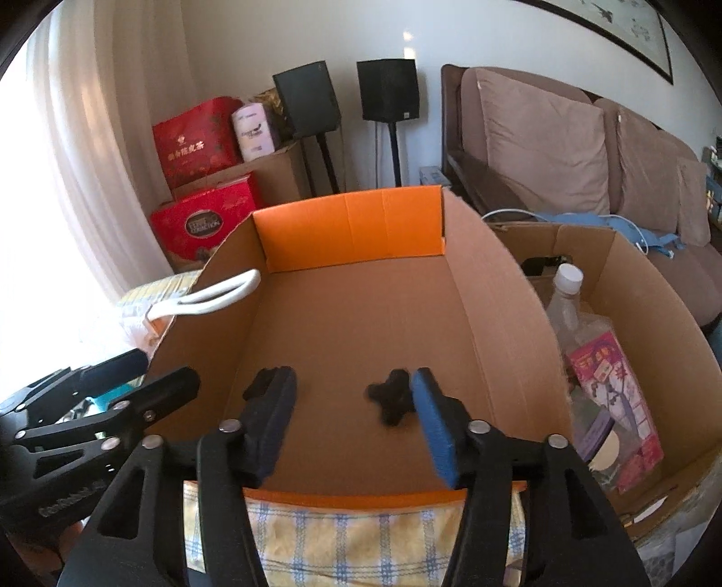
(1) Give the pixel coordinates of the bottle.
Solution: x=563, y=289
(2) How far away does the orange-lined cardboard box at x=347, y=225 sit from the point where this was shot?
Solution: That's 12.6 inches.
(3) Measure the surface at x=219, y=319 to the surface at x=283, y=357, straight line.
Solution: I'd say 2.8 inches.
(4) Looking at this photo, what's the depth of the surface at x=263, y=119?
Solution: The surface at x=263, y=119 sits about 23.8 inches away.
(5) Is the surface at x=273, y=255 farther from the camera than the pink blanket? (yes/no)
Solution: There isn't a pink blanket in this view.
